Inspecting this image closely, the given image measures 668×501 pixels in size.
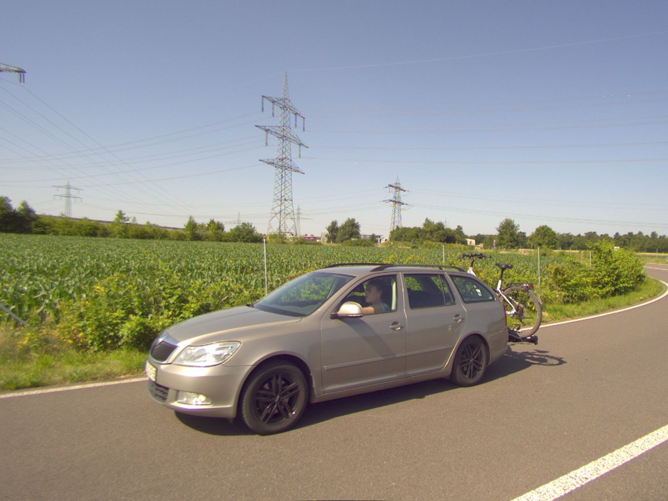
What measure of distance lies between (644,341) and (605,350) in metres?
1.58

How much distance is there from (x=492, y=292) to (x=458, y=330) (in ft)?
3.13

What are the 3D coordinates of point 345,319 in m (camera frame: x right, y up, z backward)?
(0.12, -0.66, -4.10)

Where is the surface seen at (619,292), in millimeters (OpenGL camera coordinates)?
(12545, -1751, -17662)

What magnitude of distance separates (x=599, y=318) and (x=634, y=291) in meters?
9.92

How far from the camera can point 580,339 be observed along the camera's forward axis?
774 centimetres

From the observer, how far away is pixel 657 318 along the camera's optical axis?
415 inches

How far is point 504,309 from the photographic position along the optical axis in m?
5.54

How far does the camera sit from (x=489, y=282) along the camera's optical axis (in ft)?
18.0

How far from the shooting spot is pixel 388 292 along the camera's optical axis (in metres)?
4.42

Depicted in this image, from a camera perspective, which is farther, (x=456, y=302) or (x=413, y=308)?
(x=456, y=302)

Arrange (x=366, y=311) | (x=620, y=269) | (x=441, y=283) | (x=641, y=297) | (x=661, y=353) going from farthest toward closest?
(x=620, y=269), (x=641, y=297), (x=661, y=353), (x=441, y=283), (x=366, y=311)

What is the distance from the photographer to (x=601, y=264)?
17678mm

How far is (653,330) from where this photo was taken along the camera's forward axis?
874 cm

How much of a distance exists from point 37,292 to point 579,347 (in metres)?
11.7

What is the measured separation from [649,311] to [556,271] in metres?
3.24

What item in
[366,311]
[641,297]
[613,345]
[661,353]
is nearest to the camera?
[366,311]

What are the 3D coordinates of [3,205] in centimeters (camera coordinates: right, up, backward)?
(-6298, 830, -8057)

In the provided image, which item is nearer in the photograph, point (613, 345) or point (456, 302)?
point (456, 302)

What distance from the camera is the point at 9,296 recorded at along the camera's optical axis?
884 centimetres

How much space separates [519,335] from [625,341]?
3.50 meters

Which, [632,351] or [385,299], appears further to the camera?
[632,351]

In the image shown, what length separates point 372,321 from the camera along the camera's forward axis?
13.8ft
